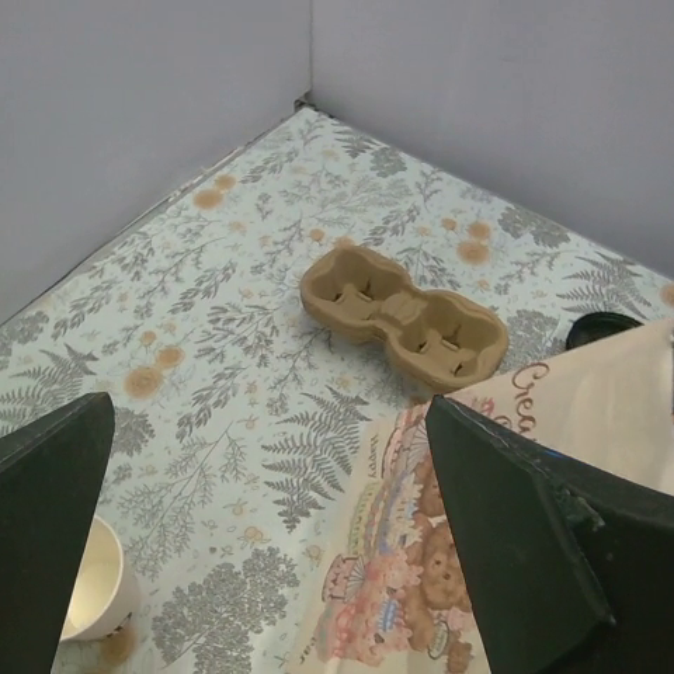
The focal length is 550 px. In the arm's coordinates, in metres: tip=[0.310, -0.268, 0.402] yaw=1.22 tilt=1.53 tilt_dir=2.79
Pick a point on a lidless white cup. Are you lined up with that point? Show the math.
Lidless white cup: at (115, 604)
Spot straight below the gripper: (280, 641)
Gap right in the image ~ -0.115 m
Gap up in the image ~ 0.009 m
Image right, in the arm's axes = (cos(yaw), sin(yaw)) = (cos(1.22), sin(1.22)) = (0.344, 0.939)
Image up, in the arm's axes = (-sin(yaw), cos(yaw)) = (-0.939, 0.344)
Move = gap right * image right + gap up * image up = -0.115 * (0.344, 0.939) + 0.009 * (-0.939, 0.344) = (-0.048, -0.105) m
New position = tip + move = (0.310, -0.268) + (-0.048, -0.105) = (0.262, -0.373) m
Length of the move = sqrt((-0.048)**2 + (-0.105)**2) = 0.115 m
Lined up (within 0.02 m)? 0.115 >= 0.02, so no
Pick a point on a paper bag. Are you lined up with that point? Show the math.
Paper bag: at (388, 611)
Spot straight below the gripper: (280, 641)
Gap right in the image ~ 0.076 m
Gap up in the image ~ 0.004 m
Image right, in the arm's axes = (cos(yaw), sin(yaw)) = (cos(1.22), sin(1.22)) = (0.344, 0.939)
Image up, in the arm's axes = (-sin(yaw), cos(yaw)) = (-0.939, 0.344)
Move = gap right * image right + gap up * image up = 0.076 * (0.344, 0.939) + 0.004 * (-0.939, 0.344) = (0.022, 0.073) m
New position = tip + move = (0.310, -0.268) + (0.022, 0.073) = (0.332, -0.195) m
Length of the move = sqrt(0.022**2 + 0.073**2) = 0.076 m
Lined up (within 0.02 m)? 0.076 >= 0.02, so no
